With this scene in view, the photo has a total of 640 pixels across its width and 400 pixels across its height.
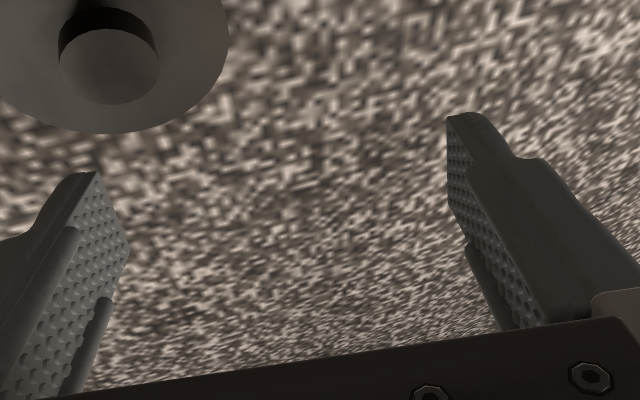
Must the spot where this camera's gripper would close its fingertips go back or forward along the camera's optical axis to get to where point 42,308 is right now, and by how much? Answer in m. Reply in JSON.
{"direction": "back", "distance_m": 0.048}

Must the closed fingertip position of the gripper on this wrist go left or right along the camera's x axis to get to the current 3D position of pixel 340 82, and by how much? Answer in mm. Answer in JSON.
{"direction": "right", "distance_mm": 19}

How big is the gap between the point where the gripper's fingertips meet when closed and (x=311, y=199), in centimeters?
10.8

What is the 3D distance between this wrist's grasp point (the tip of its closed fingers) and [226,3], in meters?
0.060

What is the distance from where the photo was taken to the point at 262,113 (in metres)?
0.205

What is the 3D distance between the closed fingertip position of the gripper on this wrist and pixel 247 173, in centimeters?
8.0

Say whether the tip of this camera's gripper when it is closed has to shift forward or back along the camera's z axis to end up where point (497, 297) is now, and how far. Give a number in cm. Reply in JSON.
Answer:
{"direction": "back", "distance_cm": 3.7}

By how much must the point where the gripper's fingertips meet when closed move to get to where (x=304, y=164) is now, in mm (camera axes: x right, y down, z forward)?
(5, -12, 85)

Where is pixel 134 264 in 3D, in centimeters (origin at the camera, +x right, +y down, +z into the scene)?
(-8.9, 3.1, 25.8)

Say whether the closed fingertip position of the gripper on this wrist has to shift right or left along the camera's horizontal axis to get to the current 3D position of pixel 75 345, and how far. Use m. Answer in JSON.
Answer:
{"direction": "left", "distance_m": 0.043}

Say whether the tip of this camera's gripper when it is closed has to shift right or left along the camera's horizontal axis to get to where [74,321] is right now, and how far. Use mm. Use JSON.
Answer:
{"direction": "left", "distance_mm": 44}

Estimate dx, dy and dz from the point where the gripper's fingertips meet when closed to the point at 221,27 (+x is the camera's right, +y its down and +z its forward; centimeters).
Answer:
(-1.8, -4.8, 0.8)

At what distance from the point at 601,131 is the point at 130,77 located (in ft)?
0.828

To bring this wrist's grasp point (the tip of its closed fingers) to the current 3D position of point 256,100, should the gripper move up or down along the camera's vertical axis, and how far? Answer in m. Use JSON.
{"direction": "up", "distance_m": 0.033}

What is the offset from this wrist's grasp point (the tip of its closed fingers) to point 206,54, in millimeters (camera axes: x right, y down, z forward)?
(-24, -41, 14)

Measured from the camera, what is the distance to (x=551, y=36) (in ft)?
0.727

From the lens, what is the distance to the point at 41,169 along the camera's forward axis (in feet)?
0.634

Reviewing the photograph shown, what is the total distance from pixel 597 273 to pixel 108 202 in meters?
0.122

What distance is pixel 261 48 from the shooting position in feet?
0.595

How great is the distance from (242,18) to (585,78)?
170mm
